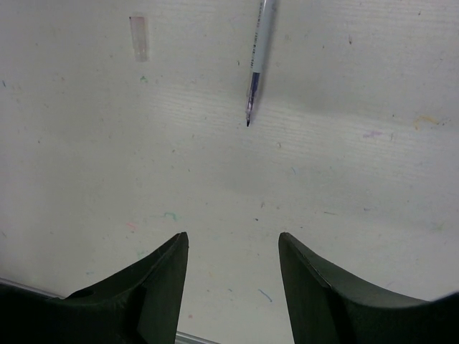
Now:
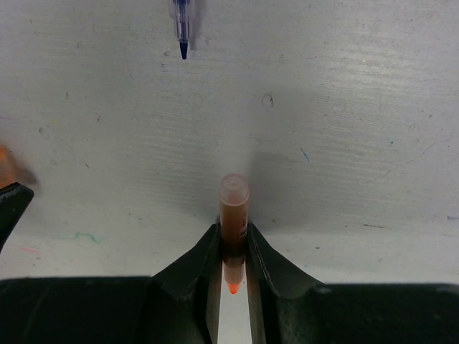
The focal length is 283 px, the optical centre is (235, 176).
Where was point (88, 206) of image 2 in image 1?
[180, 194]
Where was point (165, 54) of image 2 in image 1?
[239, 124]
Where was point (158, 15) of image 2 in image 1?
[239, 111]
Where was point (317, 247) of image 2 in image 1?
[301, 226]
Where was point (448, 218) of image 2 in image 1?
[364, 209]
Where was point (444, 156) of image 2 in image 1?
[354, 175]
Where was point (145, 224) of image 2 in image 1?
[208, 208]
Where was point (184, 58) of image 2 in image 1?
[247, 126]
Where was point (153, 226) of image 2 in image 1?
[212, 209]
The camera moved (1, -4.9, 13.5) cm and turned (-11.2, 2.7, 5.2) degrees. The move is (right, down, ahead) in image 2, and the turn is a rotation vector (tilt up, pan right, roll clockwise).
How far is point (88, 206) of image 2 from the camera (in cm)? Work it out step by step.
Match in image 1: (180, 194)
Lens distortion: small
Without the rotation = (180, 194) rotated by (11.2, -2.7, -5.2) degrees = (165, 144)
Parallax in x = 165 − 88 = 77 px
Pixels from centre = 165 − 235 = -70 px
Depth = (focal length × move right − pixels from centre × move ahead) / parallax = (283 × 1 − (-70) × 13.5) / 77 = (283 − (-945)) / 77 = 1228 / 77 = 15.9 cm
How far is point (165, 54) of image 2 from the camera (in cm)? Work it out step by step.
Match in image 1: (239, 124)
Lens distortion: small
Without the rotation = (239, 124) rotated by (11.2, -2.7, -5.2) degrees = (218, 64)
Parallax in x = 218 − 165 = 53 px
Pixels from centre = 218 − 235 = -17 px
Depth = (focal length × move right − pixels from centre × move ahead) / parallax = (283 × 1 − (-17) × 13.5) / 53 = (283 − (-229.5)) / 53 = 512.5 / 53 = 9.7 cm
